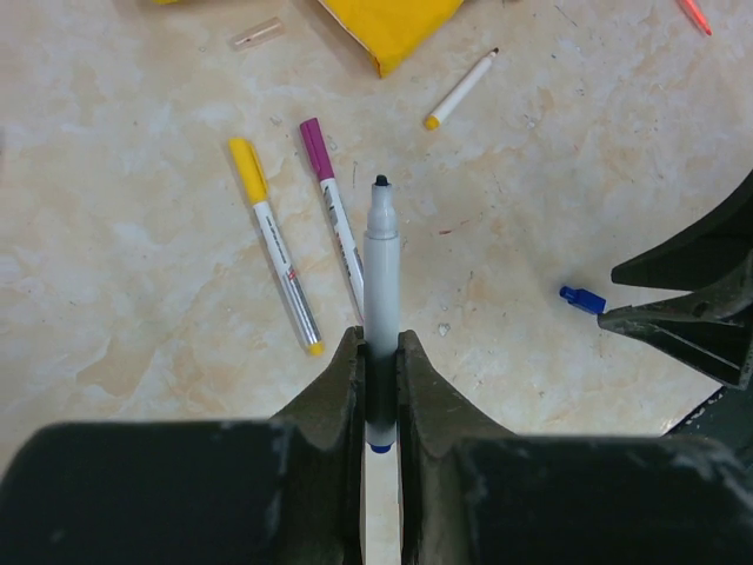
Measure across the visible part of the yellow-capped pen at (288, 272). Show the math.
Actual size ≈ 14.1 cm
Opposite edges: (238, 137), (319, 353)
Size in pixels = √((319 − 238)² + (353 − 137)²) = 231 px
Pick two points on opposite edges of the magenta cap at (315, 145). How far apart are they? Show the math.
Actual size ≈ 3.9 cm
Opposite edges: (307, 120), (326, 179)
Size in pixels = √((326 − 307)² + (179 − 120)²) = 62 px
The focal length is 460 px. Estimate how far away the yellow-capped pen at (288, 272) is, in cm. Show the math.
Distance = focal length × actual size / size in pixels = 460 × 14.1 / 231 = 28.1 cm
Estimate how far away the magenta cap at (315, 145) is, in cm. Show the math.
Distance = focal length × actual size / size in pixels = 460 × 3.9 / 62 = 28.9 cm
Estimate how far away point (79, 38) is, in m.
0.27
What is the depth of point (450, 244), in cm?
32.2
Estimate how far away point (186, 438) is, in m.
0.04
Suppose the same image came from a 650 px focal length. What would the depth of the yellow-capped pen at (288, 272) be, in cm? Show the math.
Distance = focal length × actual size / size in pixels = 650 × 14.1 / 231 = 39.7 cm
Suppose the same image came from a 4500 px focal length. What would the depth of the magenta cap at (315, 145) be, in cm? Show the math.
Distance = focal length × actual size / size in pixels = 4500 × 3.9 / 62 = 283.1 cm
